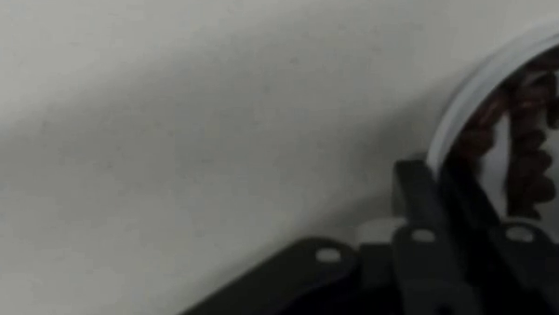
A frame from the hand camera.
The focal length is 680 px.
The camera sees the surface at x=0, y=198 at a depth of 0.155 meters.
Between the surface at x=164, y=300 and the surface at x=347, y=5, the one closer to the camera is the surface at x=347, y=5.
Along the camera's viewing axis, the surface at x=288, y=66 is 0.154 meters out.
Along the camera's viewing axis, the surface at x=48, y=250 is 0.165 meters out.
